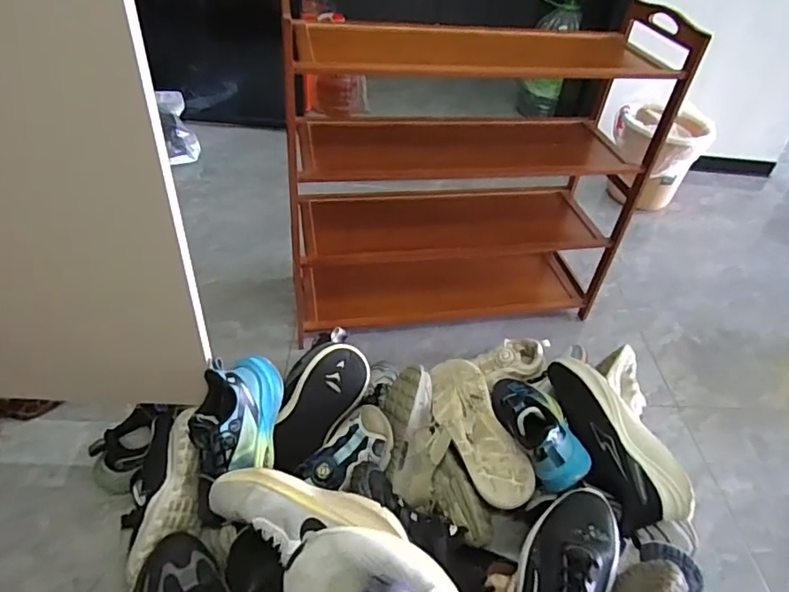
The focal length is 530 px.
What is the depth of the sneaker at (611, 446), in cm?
83.8
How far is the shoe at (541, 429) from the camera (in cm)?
87.6
